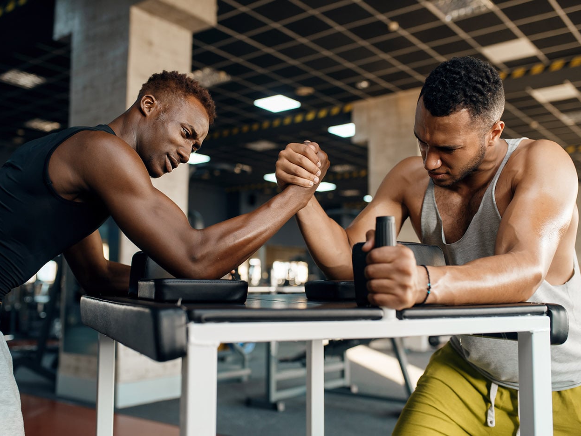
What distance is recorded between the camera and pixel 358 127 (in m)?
8.30

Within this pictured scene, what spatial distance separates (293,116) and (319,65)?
221 cm

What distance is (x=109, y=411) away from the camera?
131 cm

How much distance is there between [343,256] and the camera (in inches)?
58.8

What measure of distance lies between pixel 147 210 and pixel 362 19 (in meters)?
5.11

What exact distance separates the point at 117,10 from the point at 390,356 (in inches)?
207

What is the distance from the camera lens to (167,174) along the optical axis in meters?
4.67

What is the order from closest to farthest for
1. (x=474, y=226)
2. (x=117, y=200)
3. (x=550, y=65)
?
(x=117, y=200) → (x=474, y=226) → (x=550, y=65)

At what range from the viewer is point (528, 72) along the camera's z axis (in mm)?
6984

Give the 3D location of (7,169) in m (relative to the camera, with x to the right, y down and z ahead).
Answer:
(-0.66, -0.11, 1.22)

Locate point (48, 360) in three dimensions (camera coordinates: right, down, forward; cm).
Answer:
(-311, 183, 679)

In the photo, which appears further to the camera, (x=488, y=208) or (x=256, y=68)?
(x=256, y=68)

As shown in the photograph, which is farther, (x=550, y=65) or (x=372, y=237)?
(x=550, y=65)

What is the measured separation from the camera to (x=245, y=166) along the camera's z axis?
42.6 ft

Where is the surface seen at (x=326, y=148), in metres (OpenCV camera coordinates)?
(0.75, -1.43, 11.11)

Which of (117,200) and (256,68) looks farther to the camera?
(256,68)

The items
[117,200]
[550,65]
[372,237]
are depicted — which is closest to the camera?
[372,237]

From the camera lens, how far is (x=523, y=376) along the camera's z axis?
0.93m

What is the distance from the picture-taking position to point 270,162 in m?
12.4

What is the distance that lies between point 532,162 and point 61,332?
448 centimetres

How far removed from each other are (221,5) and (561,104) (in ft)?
19.0

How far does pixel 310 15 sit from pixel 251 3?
0.65m

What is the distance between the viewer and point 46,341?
4.98m
